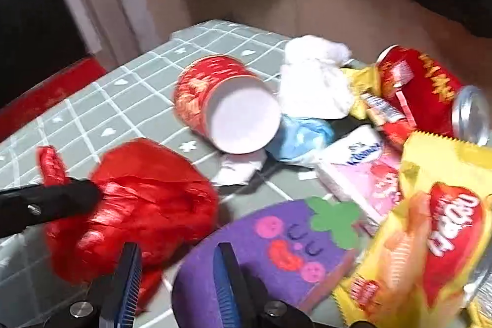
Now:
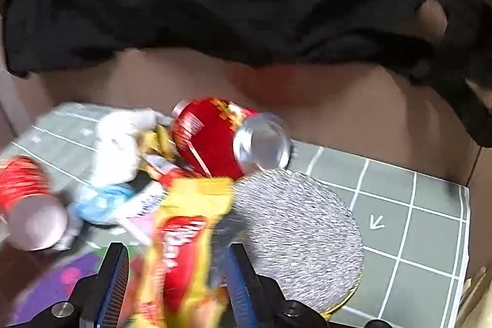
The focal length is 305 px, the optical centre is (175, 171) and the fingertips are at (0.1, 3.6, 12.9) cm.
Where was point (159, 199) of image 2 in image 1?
[370, 149]
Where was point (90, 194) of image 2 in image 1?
[285, 124]
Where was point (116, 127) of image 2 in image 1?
[309, 54]
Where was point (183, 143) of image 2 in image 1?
[391, 90]
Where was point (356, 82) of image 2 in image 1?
out of view
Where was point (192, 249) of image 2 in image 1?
[473, 232]
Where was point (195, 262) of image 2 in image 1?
[472, 249]
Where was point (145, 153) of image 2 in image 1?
[361, 91]
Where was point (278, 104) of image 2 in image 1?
[475, 79]
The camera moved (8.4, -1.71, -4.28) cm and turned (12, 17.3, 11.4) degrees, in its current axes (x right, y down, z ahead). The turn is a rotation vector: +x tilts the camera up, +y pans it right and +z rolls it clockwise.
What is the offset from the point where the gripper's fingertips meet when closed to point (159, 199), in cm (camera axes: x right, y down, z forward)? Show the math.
Match in image 1: (370, 149)
Lens distortion: too large to triangulate
Depth ≈ 24.1 cm
Right of the camera = (x − centre x) × depth ÷ focal length = (159 − 175) × 24.1 ÷ 305 = -1.3 cm
Down from the camera = (y − centre y) × depth ÷ focal length = (199 − 171) × 24.1 ÷ 305 = 2.2 cm
Offset = (right, down, depth) − fingertips = (-1.3, 2.2, 24.1) − (0.1, 3.6, 12.9) = (-1.4, -1.4, 11.2) cm
Would closing now pinch that exact spot? no
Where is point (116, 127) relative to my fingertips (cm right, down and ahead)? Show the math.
Match in image 1: (309, 54)
Lens distortion: too large to triangulate
Depth ≈ 31.5 cm
Right of the camera = (x − centre x) × depth ÷ focal length = (116 − 175) × 31.5 ÷ 305 = -6.1 cm
Down from the camera = (y − centre y) × depth ÷ focal length = (127 − 171) × 31.5 ÷ 305 = -4.5 cm
Offset = (right, down, depth) − fingertips = (-6.1, -4.5, 31.5) − (0.1, 3.6, 12.9) = (-6.2, -8.1, 18.6) cm
Would closing now pinch that exact spot? no
